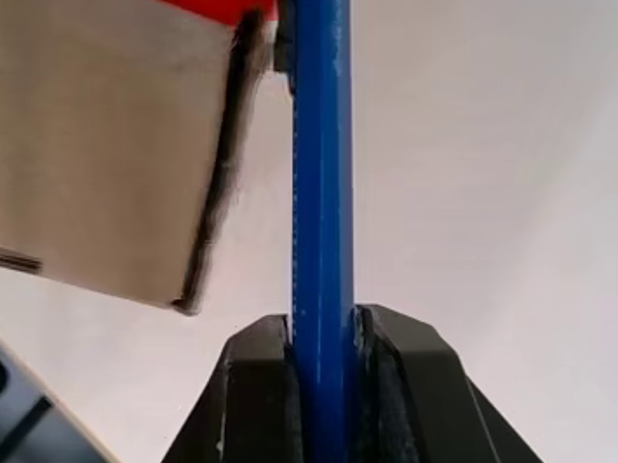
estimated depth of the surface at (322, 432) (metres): 0.08
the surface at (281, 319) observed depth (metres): 0.09
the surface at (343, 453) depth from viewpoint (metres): 0.08
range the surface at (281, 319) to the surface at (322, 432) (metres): 0.02
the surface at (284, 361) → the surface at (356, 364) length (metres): 0.01
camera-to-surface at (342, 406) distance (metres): 0.08
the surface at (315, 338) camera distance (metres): 0.08
